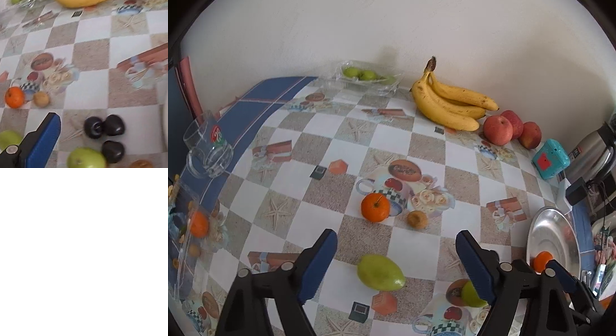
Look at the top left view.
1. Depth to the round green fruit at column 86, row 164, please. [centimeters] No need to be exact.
The round green fruit at column 86, row 164 is at a depth of 15 centimeters.
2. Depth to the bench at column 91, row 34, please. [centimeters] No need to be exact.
The bench at column 91, row 34 is at a depth of 30 centimeters.
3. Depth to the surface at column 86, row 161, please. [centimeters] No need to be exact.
The surface at column 86, row 161 is at a depth of 15 centimeters.
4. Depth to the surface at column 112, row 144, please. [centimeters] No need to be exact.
The surface at column 112, row 144 is at a depth of 18 centimeters.
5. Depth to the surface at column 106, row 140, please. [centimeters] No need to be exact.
The surface at column 106, row 140 is at a depth of 20 centimeters.
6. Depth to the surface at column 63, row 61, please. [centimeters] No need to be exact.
The surface at column 63, row 61 is at a depth of 29 centimeters.
